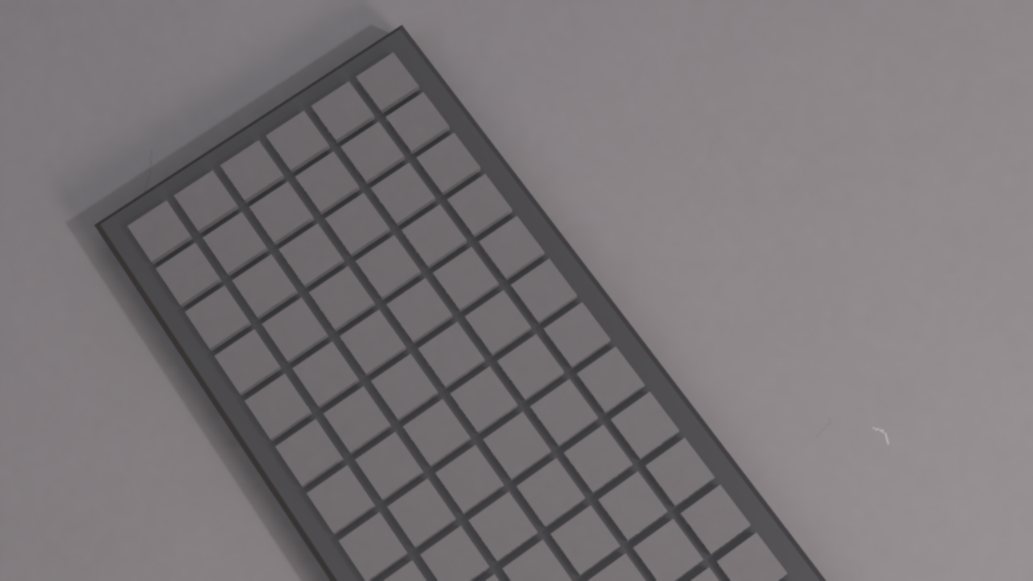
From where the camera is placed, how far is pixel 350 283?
529 millimetres

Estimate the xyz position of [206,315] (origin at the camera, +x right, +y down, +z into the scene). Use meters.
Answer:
(-0.105, 0.009, 0.527)

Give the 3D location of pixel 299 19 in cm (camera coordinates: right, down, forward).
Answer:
(-8.1, -10.0, 57.7)

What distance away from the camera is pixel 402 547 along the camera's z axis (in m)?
0.50

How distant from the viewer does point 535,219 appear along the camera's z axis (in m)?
0.54

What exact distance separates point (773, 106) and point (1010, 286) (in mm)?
104

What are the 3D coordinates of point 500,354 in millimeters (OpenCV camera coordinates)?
(-5, 22, 523)

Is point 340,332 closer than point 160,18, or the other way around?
point 340,332

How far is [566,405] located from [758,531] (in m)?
0.07

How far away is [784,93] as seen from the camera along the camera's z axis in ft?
1.84

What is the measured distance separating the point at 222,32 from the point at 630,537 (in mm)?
240

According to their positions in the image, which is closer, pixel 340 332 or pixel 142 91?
pixel 340 332

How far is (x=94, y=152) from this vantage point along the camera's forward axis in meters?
0.56

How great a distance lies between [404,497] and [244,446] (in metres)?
0.06

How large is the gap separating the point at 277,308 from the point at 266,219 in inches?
1.24

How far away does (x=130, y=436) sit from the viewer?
0.53 metres

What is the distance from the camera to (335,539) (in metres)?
0.51

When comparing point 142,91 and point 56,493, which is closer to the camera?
point 56,493

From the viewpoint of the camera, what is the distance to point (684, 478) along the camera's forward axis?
505 mm

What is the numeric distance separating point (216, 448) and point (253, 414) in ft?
0.07

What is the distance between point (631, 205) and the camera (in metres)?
0.55
